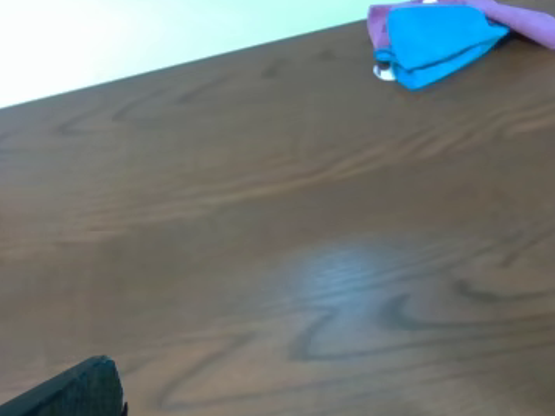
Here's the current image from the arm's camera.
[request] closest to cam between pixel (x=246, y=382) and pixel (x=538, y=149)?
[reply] Pixel (x=246, y=382).
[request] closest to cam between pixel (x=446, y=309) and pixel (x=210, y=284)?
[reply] Pixel (x=446, y=309).
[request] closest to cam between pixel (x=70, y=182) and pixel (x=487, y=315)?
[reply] Pixel (x=487, y=315).
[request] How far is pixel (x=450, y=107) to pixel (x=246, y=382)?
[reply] 43.0 centimetres.
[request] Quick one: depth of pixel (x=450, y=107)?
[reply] 65.0 centimetres.
